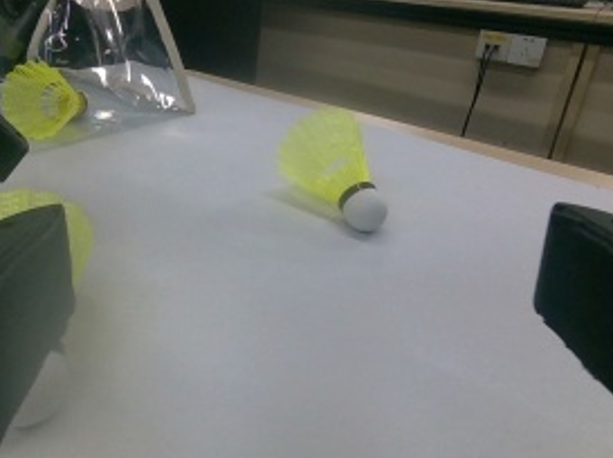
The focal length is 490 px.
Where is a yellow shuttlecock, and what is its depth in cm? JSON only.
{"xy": [41, 102], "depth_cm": 40.7}
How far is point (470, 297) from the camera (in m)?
0.247
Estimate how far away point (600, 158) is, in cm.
120.1
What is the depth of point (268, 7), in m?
1.670
